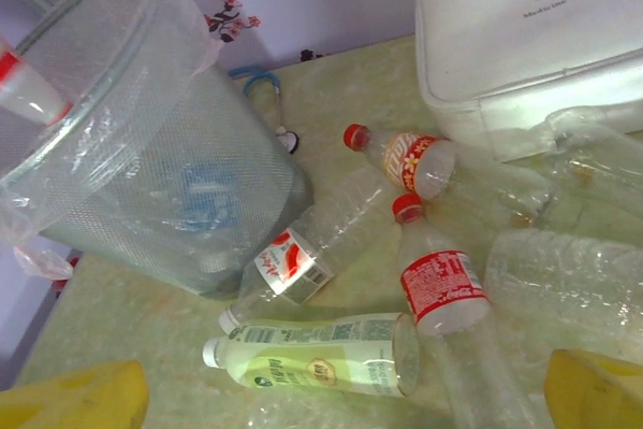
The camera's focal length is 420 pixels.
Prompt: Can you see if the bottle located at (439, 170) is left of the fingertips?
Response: No.

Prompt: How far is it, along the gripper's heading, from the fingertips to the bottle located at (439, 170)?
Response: Approximately 31.5 centimeters.

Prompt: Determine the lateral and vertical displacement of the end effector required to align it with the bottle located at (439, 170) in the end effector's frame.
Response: 9.7 centimeters to the right and 6.1 centimeters down.

